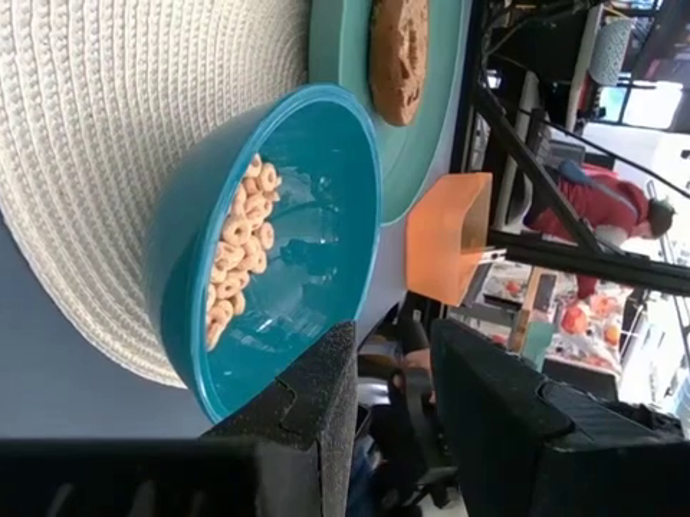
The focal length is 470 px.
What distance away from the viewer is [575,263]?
69.0cm

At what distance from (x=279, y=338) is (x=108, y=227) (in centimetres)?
10.5

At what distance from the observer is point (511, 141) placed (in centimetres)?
67.2

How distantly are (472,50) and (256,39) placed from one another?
490 millimetres

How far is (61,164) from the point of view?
0.16 meters

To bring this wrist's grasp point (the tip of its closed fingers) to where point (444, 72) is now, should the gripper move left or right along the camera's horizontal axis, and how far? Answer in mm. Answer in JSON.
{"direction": "right", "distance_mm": 86}

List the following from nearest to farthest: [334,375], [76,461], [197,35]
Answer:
[76,461] → [334,375] → [197,35]

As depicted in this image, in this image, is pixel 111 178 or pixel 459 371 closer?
pixel 459 371

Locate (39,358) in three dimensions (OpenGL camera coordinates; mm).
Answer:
(-113, -37, -170)

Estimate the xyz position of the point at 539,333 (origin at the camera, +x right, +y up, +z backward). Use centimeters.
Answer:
(91.6, -35.5, -217.4)

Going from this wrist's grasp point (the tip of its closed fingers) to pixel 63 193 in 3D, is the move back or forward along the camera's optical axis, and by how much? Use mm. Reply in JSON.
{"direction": "forward", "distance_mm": 54}

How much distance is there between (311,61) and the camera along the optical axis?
26.2 centimetres

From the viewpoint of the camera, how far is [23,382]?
167 mm

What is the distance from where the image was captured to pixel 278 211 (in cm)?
25.7

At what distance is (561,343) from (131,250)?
3934 mm

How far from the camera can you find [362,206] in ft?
0.86

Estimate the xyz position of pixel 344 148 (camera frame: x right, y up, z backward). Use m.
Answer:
(0.000, 0.055, -0.235)

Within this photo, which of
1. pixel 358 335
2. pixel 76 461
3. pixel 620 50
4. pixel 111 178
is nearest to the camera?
pixel 76 461

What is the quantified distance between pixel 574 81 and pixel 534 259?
0.41m

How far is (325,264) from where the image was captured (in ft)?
0.89

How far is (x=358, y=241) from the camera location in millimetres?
271

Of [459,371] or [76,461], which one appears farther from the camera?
[459,371]

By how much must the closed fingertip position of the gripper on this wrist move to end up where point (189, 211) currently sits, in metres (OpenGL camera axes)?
(-0.060, 0.035, -0.039)

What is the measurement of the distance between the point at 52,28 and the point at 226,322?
141 mm

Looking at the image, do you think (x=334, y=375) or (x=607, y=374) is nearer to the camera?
(x=334, y=375)

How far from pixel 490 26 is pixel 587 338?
3540 millimetres

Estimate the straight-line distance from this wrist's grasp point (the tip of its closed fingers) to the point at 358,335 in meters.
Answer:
0.39
